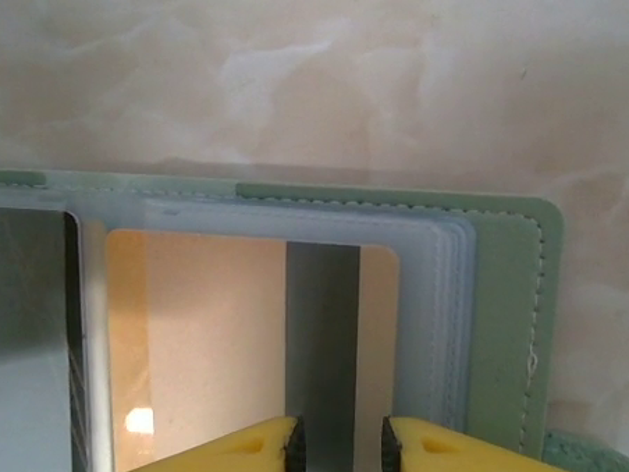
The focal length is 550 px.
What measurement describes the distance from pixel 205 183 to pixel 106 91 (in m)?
0.028

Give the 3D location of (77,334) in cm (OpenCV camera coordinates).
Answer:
(-4.8, 2.0, 11.3)

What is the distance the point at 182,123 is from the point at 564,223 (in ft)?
0.240

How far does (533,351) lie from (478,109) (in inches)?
1.68

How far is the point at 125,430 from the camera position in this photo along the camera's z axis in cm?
11.4

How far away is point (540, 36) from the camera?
8.8 centimetres

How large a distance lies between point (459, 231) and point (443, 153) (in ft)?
0.046

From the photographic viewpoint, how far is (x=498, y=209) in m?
0.093

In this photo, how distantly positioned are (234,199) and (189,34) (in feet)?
0.108

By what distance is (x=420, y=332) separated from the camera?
9.5cm

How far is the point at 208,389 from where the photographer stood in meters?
0.109

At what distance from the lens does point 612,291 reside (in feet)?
0.296

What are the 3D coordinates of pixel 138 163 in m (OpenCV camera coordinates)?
(-0.035, -0.015, 0.112)

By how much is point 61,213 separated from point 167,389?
4.0cm

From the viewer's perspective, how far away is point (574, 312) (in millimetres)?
92

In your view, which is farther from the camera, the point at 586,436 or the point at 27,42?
the point at 27,42

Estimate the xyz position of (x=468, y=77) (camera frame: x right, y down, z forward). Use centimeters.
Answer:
(2.6, -2.7, 9.2)

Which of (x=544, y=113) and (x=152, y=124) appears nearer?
(x=544, y=113)

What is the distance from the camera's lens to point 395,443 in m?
0.081

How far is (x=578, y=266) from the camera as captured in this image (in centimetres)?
9.1
